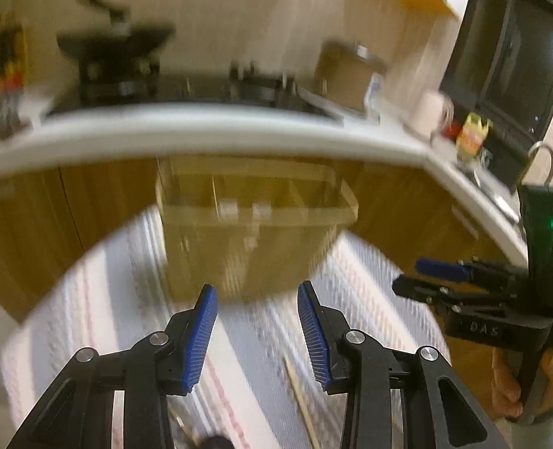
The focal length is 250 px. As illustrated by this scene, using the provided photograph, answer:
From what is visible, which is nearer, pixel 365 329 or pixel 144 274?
pixel 144 274

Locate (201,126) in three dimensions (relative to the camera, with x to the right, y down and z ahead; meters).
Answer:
(-0.124, -0.166, 0.393)

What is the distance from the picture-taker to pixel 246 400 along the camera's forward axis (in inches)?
8.50

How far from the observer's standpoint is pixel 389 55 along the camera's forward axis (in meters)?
1.068

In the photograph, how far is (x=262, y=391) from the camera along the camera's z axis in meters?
0.228

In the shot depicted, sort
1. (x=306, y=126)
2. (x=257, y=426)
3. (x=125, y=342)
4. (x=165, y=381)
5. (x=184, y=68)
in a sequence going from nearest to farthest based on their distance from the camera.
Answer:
1. (x=165, y=381)
2. (x=257, y=426)
3. (x=125, y=342)
4. (x=306, y=126)
5. (x=184, y=68)

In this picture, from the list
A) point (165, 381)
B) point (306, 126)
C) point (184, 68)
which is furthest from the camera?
point (184, 68)

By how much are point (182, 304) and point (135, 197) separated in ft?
0.887

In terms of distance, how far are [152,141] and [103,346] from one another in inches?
12.39

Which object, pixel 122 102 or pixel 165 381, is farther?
pixel 122 102

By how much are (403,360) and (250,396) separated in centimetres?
21.5

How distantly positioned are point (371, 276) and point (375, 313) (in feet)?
0.228

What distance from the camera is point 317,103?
2.384 ft

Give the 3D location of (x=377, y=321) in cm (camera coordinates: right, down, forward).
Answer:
(14.9, 14.0, 32.9)

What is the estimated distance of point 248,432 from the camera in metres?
0.190

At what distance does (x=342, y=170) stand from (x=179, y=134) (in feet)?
1.431

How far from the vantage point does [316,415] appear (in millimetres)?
218

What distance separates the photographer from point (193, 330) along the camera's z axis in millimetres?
84

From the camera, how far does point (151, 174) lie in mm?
418

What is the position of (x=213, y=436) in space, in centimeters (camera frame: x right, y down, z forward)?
(-5.7, 20.6, 17.7)

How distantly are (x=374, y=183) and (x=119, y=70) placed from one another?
814mm

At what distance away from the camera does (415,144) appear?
31.96 inches

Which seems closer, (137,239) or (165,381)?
(165,381)
